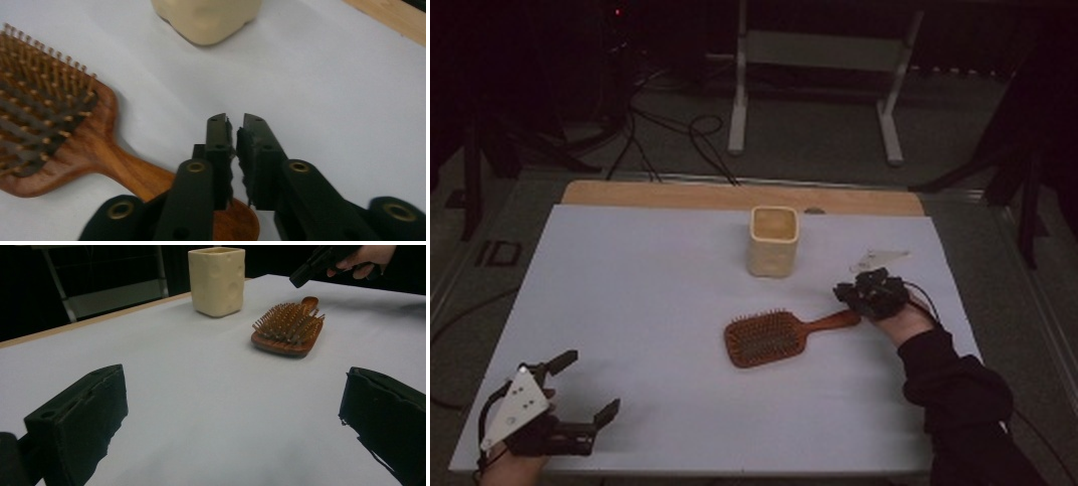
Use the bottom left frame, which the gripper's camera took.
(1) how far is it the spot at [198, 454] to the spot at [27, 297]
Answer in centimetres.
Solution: 169.7 cm.
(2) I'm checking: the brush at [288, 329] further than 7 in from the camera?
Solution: Yes.
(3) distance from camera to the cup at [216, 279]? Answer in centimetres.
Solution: 36.8 cm.
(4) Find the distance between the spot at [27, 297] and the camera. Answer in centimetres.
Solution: 133.5 cm.
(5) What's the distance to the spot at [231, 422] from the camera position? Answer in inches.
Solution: 7.8 in.
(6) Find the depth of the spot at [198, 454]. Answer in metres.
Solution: 0.172 m.
